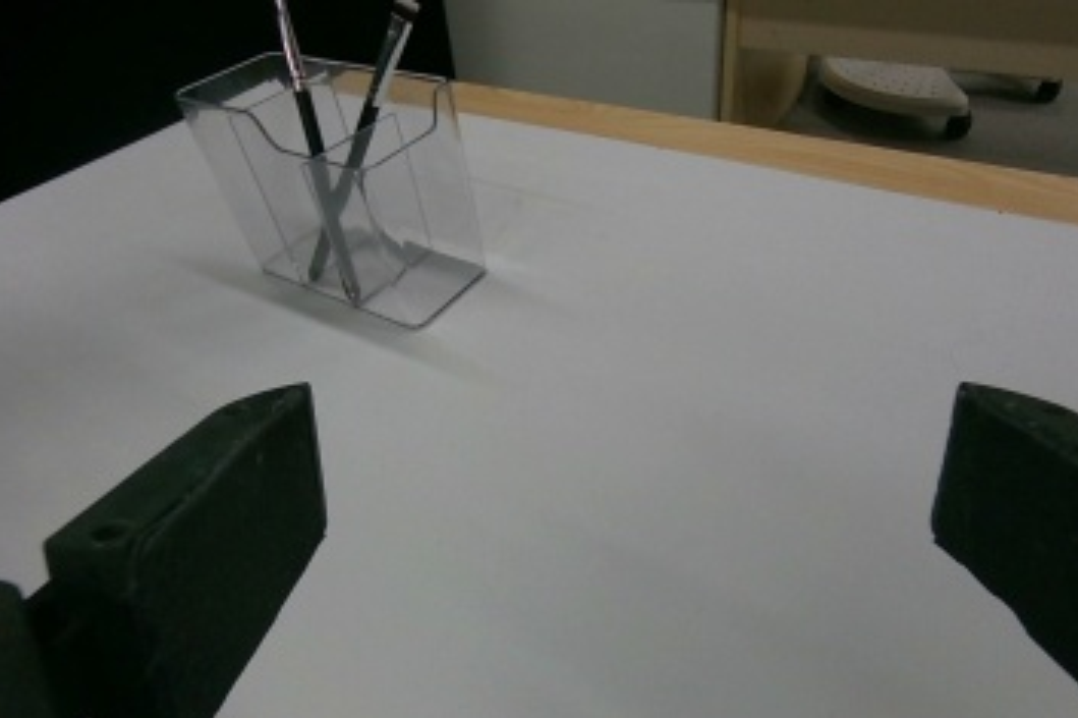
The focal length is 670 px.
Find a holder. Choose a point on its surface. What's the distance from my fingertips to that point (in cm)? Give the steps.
Where the fingertips would meet: pixel (619, 404), depth ≈ 11.2 cm
Holder: pixel (358, 230), depth ≈ 29.1 cm
Ahead = object depth − fingertip depth = 29.1 − 11.2 = 17.9 cm
Right of the fingertips ≈ -10.0 cm
Down from the fingertips ≈ -6.6 cm
Total distance = √(ahead² + right² + down²) = √(17.9² + (-10.0)² + (-6.6)²) = 21.5 cm
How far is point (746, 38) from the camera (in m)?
1.386
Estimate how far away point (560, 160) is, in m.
0.441
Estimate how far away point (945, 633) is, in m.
0.195
